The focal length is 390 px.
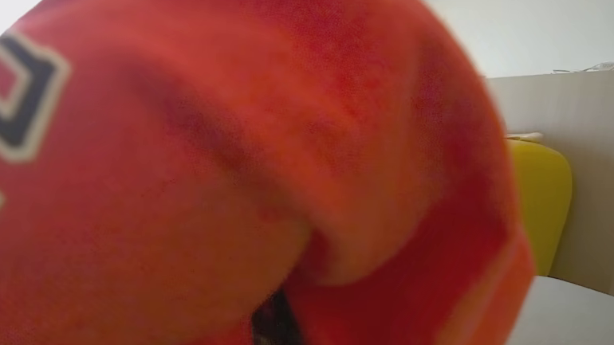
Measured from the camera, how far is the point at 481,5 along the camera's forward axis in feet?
6.079

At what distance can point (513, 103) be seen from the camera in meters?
1.336

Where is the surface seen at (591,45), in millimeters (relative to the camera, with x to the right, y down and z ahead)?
(923, -412, 1482)

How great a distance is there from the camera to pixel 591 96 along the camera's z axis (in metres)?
1.152

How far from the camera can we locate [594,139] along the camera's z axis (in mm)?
1133

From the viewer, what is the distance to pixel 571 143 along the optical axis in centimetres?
118.4

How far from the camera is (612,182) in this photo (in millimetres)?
1090

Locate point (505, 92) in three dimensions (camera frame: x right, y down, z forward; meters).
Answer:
(0.602, -0.241, 1.359)

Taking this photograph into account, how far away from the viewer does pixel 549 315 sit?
0.774m

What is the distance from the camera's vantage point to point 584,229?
113.3 cm

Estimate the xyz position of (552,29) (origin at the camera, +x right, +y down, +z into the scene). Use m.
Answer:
(0.861, -0.503, 1.597)

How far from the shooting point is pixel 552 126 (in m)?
1.228
